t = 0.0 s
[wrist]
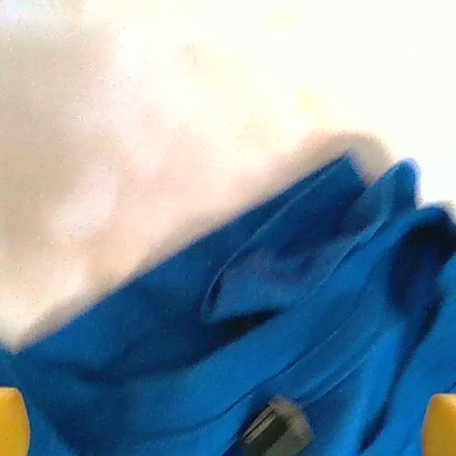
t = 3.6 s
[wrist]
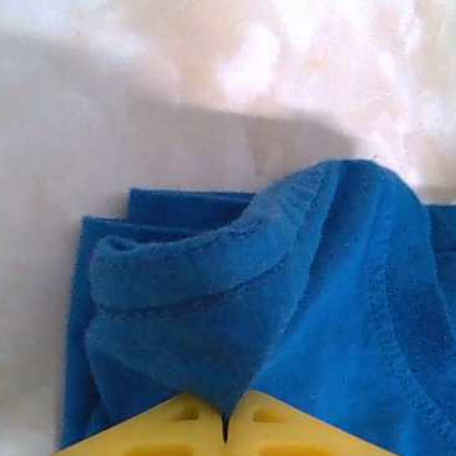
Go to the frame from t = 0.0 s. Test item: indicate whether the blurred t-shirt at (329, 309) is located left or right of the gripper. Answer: right
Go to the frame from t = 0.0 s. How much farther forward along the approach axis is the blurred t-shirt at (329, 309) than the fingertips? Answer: 60 mm
